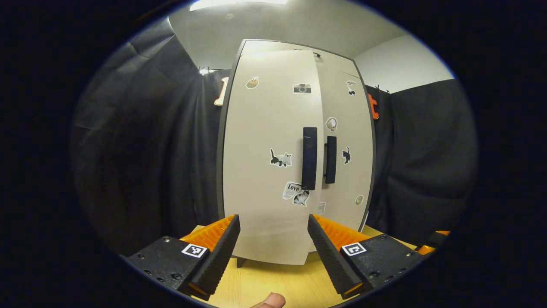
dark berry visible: 0
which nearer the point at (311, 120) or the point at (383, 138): the point at (311, 120)
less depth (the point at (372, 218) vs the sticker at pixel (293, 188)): the sticker at pixel (293, 188)
